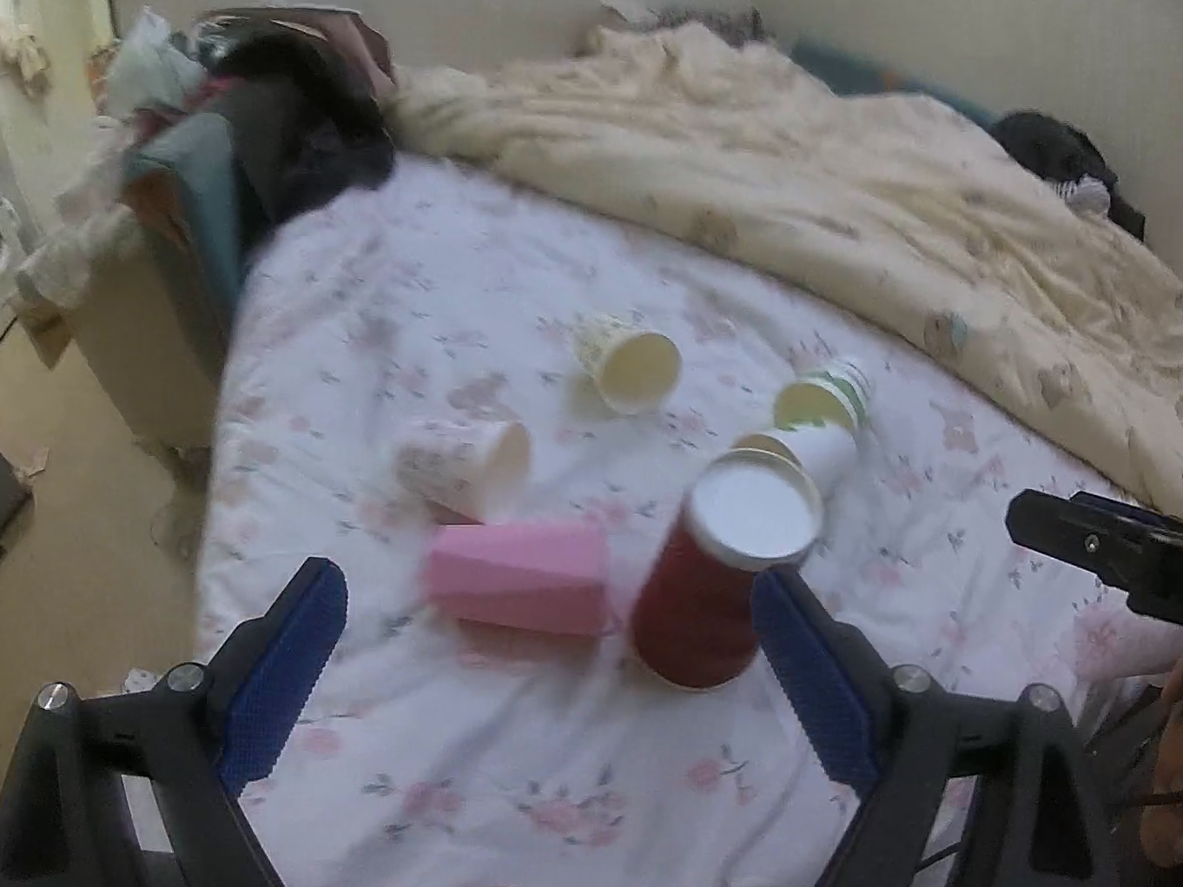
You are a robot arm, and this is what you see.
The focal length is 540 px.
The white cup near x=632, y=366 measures 6.3 centimetres across.
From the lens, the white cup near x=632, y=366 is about 40.0 centimetres away.
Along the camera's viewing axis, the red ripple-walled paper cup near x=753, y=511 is 20.9 centimetres out.
